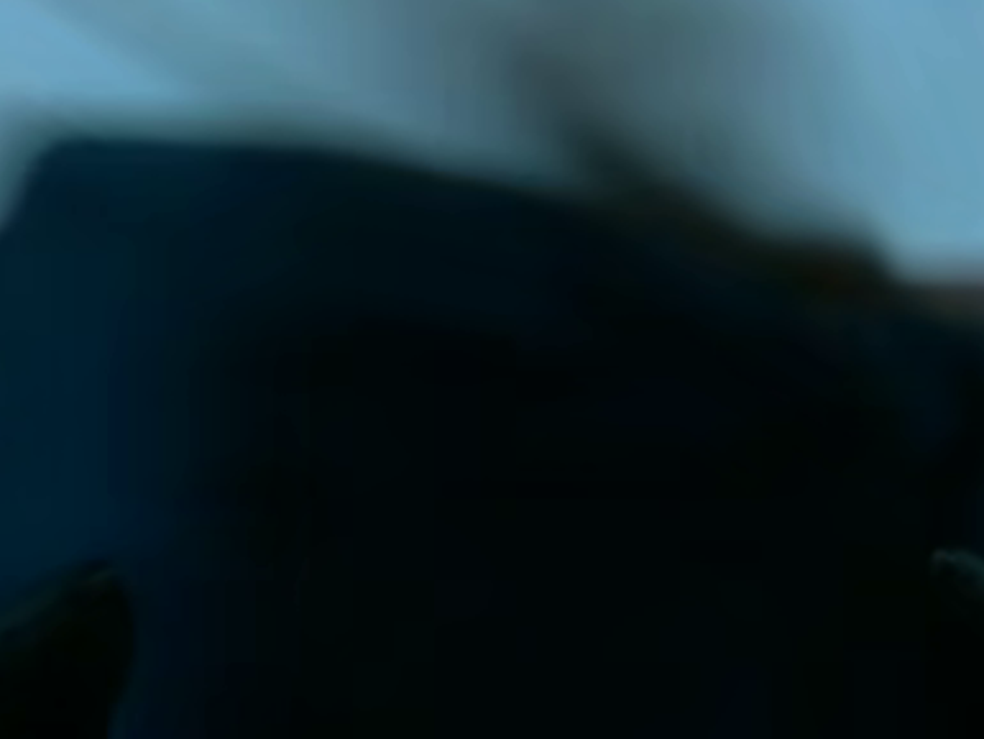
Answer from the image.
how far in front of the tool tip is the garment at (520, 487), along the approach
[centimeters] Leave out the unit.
10.9

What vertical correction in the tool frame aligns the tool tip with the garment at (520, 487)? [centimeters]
down by 7.1

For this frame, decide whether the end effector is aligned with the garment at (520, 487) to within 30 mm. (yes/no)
No

